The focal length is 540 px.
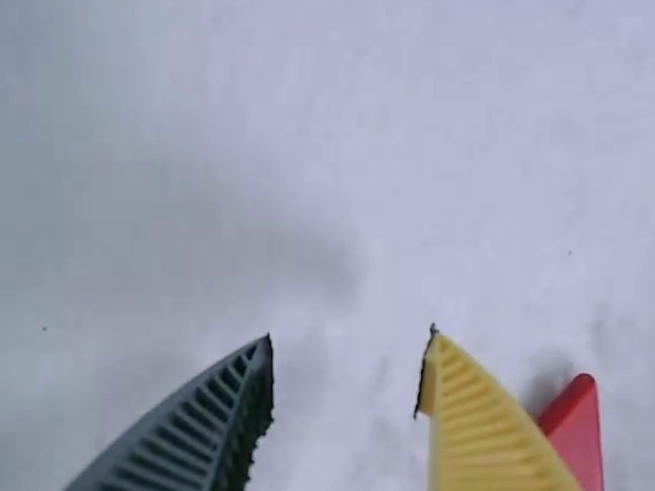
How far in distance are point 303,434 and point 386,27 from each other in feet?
0.376

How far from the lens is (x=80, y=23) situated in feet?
0.487

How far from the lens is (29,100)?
0.148m

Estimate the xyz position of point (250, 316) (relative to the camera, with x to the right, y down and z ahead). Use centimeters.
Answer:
(-2.1, 2.0, 15.0)

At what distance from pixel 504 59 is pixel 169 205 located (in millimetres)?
101

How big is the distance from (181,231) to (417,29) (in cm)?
8.5

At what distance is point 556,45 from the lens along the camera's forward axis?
6.09 inches

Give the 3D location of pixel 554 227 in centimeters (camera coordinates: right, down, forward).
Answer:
(6.2, -0.5, 15.4)

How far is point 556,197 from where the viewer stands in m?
0.154

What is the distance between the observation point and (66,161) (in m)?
0.148

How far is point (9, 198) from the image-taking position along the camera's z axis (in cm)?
14.7

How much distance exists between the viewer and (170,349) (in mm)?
148

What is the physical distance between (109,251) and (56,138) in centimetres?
3.4

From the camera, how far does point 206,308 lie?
0.489ft

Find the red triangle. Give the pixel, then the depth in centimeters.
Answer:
(575, 432), 14.3 centimeters
